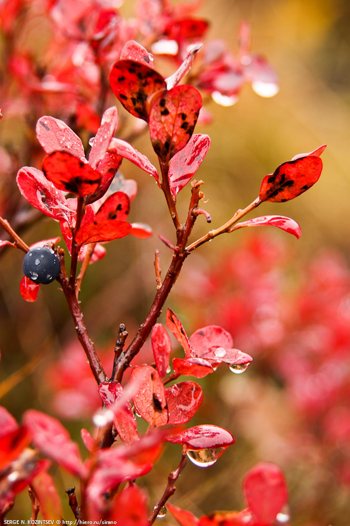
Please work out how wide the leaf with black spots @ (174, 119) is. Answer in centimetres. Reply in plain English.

In reality, the leaf with black spots @ (174, 119) is 0.9 centimetres wide.

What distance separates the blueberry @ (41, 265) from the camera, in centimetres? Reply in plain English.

In this image, the depth of the blueberry @ (41, 265) is roughly 12.1 centimetres.

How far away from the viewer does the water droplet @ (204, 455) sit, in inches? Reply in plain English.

The range from the camera to the water droplet @ (204, 455) is 4.9 inches.

